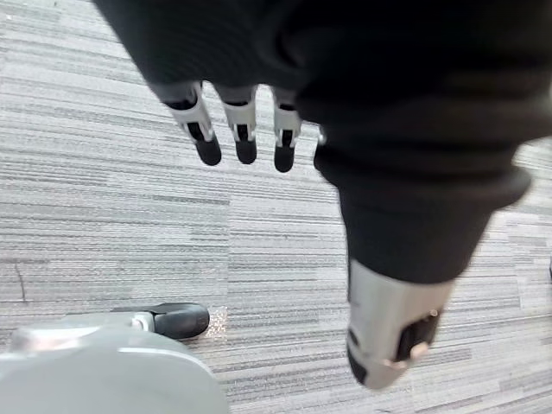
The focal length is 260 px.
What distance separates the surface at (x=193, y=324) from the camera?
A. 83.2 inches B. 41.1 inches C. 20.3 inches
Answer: C. 20.3 inches
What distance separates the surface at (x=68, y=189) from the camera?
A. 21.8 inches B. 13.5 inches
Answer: A. 21.8 inches
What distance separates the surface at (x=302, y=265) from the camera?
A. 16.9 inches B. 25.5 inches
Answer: B. 25.5 inches
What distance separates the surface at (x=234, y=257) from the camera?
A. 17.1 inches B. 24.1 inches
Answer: B. 24.1 inches
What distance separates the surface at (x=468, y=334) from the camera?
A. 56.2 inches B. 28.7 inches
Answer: B. 28.7 inches
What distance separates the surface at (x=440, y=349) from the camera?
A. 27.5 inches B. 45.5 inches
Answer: A. 27.5 inches
